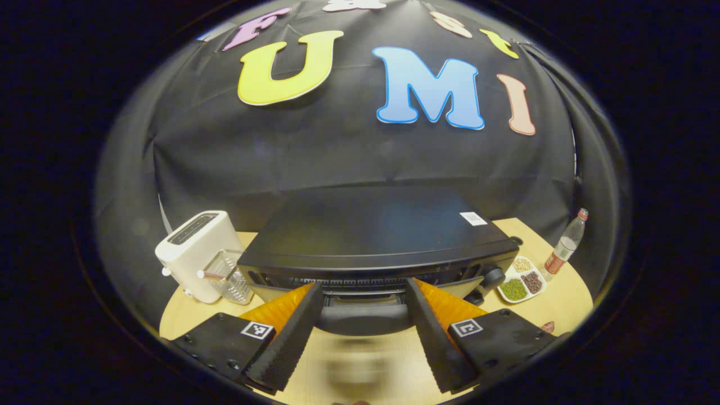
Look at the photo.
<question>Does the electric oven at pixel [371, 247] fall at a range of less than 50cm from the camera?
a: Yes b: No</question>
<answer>a</answer>
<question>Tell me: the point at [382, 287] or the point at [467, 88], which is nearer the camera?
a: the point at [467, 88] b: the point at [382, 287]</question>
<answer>b</answer>
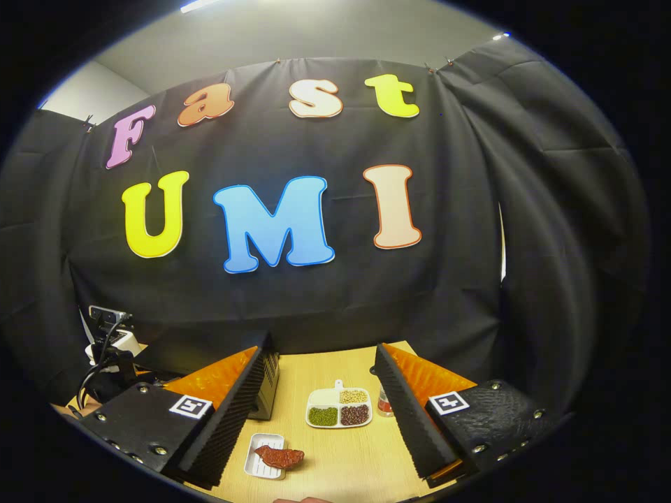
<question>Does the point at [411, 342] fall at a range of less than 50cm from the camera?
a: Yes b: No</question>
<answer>b</answer>
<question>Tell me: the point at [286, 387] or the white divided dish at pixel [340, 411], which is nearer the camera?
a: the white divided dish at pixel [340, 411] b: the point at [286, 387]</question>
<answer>a</answer>
